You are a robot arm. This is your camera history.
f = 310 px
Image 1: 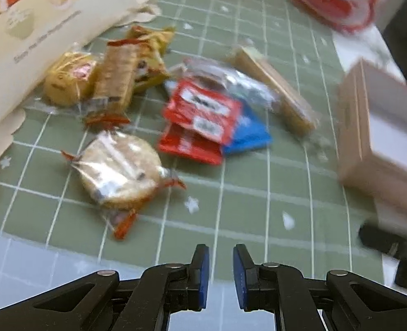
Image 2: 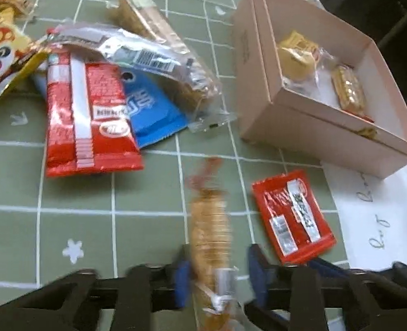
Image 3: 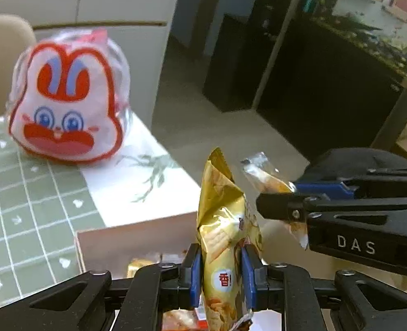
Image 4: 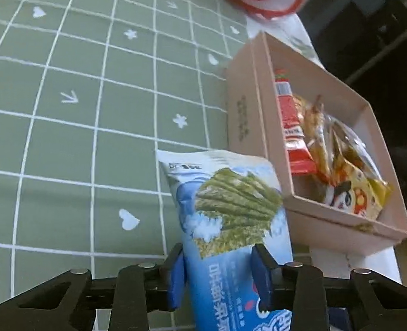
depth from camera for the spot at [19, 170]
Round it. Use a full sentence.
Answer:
The camera sees the spot at [19, 170] at a depth of 7 inches.
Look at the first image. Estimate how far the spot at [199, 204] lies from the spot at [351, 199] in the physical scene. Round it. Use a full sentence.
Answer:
The vector from the spot at [351, 199] to the spot at [199, 204] has a length of 7 inches.
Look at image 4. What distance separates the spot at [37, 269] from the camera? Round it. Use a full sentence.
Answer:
The spot at [37, 269] appears at a camera distance of 6 inches.
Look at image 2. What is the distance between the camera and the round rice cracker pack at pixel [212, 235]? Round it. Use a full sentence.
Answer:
The round rice cracker pack at pixel [212, 235] lies at roughly 5 inches from the camera.
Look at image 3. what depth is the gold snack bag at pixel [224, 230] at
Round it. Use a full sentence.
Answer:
The gold snack bag at pixel [224, 230] sits 5 inches from the camera.
